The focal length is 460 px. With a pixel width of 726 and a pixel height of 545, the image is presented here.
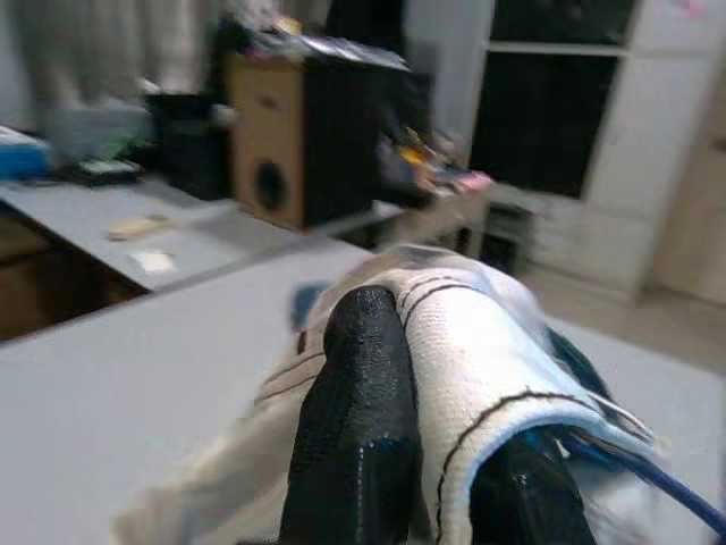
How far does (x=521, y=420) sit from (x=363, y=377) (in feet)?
0.068

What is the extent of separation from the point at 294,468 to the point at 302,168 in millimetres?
906

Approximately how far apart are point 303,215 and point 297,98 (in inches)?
9.06

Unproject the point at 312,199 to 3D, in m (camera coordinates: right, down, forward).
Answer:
(-0.105, -0.161, 0.972)

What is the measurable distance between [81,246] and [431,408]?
0.979 meters

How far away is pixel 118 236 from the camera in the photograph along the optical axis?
2.989 feet

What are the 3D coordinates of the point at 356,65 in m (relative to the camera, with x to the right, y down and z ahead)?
(-0.011, -0.431, 0.941)

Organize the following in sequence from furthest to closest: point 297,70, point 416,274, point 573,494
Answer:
point 297,70, point 416,274, point 573,494

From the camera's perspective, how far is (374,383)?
0.204 ft

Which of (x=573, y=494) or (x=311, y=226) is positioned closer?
(x=573, y=494)

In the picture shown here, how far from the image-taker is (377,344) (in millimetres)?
69

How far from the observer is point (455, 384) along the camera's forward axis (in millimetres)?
63

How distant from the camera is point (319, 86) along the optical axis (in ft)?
2.929

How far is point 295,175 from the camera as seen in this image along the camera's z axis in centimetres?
94.3

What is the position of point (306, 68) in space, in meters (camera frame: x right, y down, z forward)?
(-0.104, -0.389, 0.862)

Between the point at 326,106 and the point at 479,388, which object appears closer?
the point at 479,388

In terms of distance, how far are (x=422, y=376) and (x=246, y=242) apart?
2.934ft

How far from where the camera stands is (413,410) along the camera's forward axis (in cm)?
6.2

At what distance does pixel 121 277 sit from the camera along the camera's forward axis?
0.801 meters

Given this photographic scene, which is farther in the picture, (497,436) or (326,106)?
(326,106)

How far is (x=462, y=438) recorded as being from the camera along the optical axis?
58 millimetres

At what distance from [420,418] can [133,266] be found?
0.864m

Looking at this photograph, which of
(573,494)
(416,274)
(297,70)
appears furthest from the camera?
(297,70)
